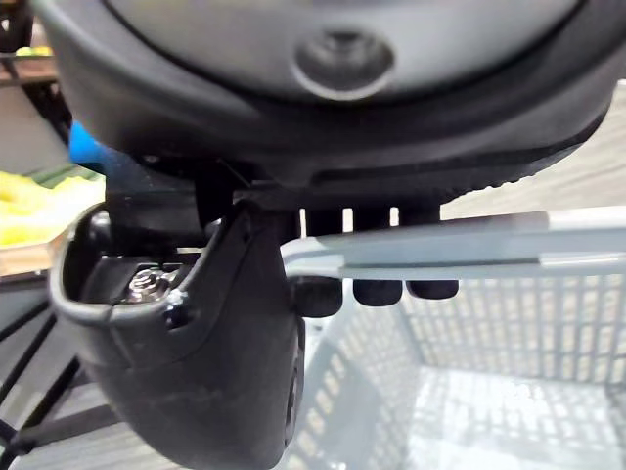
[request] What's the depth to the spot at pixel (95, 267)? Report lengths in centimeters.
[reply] Approximately 6.8 centimeters.
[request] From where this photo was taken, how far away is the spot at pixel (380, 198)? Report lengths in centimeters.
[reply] Approximately 8.0 centimeters.
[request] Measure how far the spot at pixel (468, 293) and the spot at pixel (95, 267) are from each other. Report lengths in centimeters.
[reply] Approximately 34.9 centimeters.
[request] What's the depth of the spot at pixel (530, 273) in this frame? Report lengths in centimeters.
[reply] Approximately 8.0 centimeters.
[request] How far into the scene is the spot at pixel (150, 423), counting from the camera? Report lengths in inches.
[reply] Approximately 2.6 inches.
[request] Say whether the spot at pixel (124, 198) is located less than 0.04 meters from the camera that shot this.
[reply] No.
